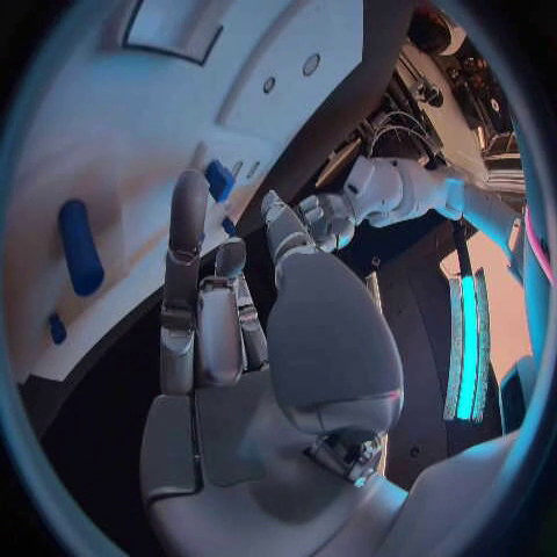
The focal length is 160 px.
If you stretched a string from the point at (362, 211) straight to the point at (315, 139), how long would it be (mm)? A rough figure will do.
163 mm
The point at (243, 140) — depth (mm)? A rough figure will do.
131 mm
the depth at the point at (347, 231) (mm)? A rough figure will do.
214 mm
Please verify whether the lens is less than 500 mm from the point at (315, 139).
Yep
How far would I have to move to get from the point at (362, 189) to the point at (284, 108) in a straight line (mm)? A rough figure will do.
142 mm
